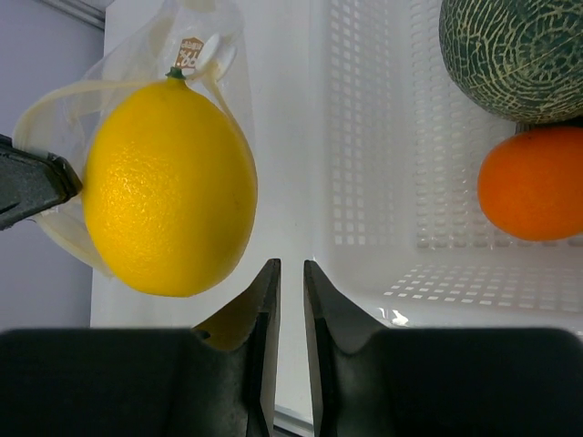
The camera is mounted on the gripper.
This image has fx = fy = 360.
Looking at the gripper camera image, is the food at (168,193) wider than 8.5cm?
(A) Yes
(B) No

(B) No

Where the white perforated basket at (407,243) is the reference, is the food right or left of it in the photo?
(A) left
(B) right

(A) left

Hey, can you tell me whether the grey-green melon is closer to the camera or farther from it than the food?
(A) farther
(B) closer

(A) farther

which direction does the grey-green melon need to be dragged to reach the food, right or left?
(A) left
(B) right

(A) left

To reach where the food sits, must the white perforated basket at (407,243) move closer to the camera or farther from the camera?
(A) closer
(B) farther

(A) closer

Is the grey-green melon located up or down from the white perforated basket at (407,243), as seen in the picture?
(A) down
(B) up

(B) up

